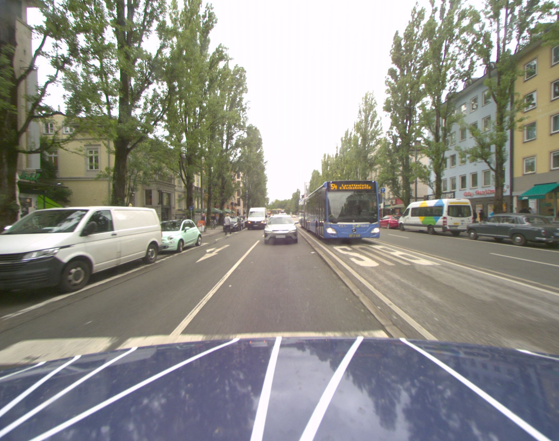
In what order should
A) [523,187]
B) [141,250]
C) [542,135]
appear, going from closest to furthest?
[141,250]
[542,135]
[523,187]

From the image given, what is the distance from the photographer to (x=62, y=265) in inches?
196

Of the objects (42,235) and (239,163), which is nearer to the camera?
(42,235)

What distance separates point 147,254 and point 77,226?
2.06 metres

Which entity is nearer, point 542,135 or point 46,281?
point 46,281

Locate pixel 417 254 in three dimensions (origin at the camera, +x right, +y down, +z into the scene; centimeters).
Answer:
(498, 123, 866)

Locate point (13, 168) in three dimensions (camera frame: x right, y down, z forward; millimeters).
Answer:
(-9813, -1908, 8849)

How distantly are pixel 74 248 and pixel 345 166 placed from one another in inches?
2268

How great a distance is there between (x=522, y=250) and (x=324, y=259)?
368 inches

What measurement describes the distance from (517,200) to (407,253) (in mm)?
22757

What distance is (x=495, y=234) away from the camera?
40.7 ft

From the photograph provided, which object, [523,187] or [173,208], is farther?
[173,208]

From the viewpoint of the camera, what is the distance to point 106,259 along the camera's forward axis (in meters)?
6.15

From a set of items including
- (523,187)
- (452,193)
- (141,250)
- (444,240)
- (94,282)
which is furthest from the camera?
(452,193)

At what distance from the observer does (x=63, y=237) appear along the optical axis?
17.2 ft

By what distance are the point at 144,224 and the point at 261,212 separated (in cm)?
1971

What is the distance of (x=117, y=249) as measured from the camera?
657cm

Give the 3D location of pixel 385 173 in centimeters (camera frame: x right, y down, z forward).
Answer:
(1519, -674, 3443)

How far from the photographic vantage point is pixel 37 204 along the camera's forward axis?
16017mm

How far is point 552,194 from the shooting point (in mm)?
21187

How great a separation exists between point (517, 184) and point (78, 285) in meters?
32.5

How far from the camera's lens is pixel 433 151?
23.9 meters

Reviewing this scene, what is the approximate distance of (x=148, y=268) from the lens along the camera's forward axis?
8212mm
